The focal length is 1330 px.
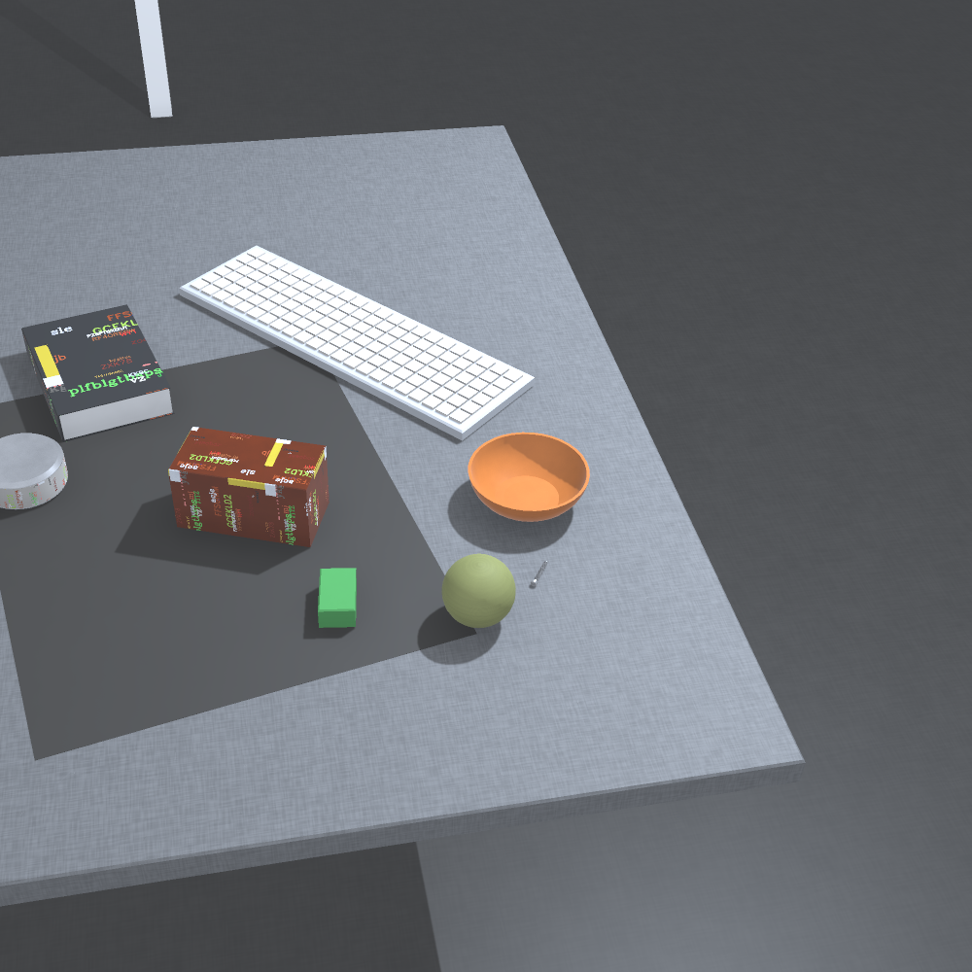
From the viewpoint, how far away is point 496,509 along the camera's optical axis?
129.1 cm

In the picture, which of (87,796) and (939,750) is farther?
(939,750)

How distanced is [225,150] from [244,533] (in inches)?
32.03

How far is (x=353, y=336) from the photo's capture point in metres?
1.52

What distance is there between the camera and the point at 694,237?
312.1 cm

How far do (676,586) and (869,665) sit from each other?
0.99 meters

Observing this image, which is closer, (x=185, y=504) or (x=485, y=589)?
(x=485, y=589)

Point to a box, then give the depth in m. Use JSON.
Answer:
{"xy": [250, 486], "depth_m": 1.243}

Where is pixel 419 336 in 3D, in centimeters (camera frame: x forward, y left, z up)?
(153.1, 7.7, 17.2)

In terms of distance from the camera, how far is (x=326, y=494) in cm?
131.3

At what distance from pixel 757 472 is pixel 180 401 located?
1.33 m

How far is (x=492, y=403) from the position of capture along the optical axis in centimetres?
144.1

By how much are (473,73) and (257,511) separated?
2.79 meters

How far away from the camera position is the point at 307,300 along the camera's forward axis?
1.58 meters

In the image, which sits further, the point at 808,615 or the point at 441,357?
the point at 808,615

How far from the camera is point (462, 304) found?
161.2 centimetres

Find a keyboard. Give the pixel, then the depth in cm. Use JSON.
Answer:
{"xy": [361, 340], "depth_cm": 151.8}

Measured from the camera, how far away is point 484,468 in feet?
4.43

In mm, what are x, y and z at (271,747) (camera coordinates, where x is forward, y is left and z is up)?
(1101, 177, -217)
